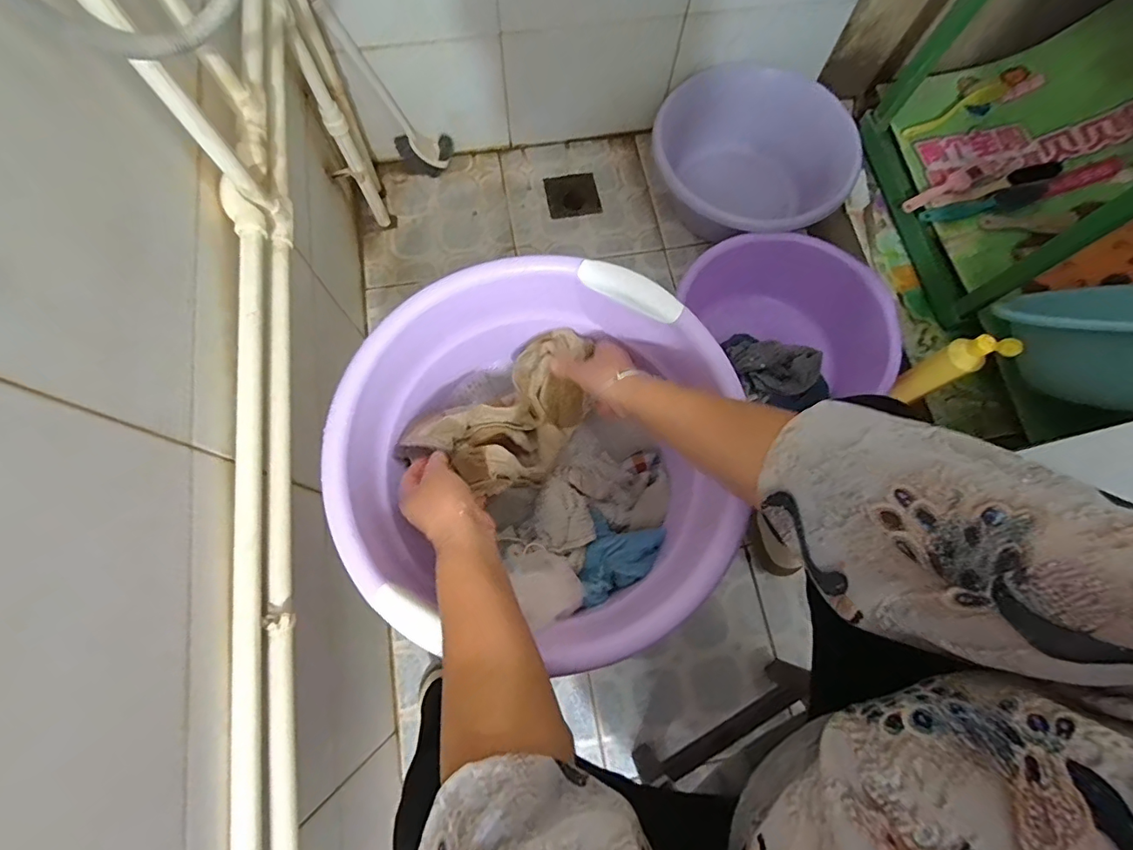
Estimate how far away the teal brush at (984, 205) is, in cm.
98.9
